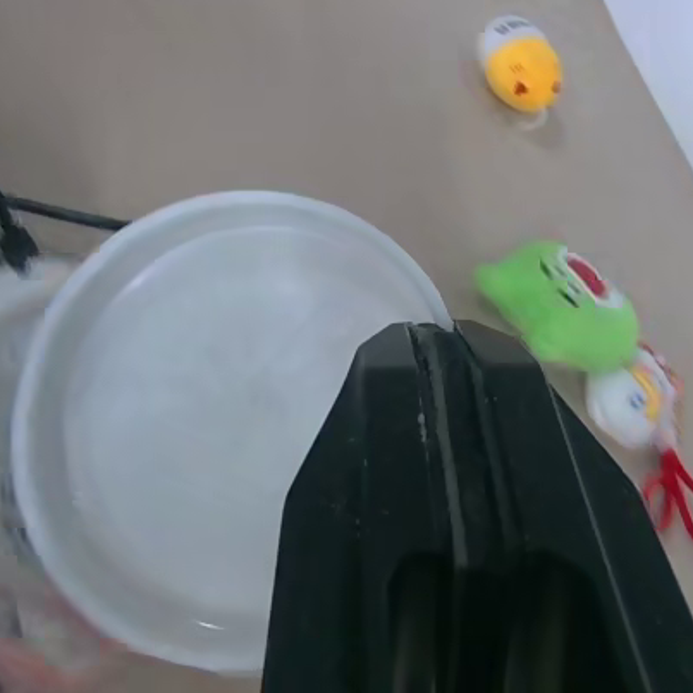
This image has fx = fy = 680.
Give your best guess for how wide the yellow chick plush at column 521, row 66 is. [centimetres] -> 5.9 centimetres
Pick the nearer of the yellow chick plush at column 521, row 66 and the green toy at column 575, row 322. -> The green toy
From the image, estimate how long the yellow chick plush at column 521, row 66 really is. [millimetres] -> 87 millimetres
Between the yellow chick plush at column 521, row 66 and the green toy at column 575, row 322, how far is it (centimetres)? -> 24.6 centimetres
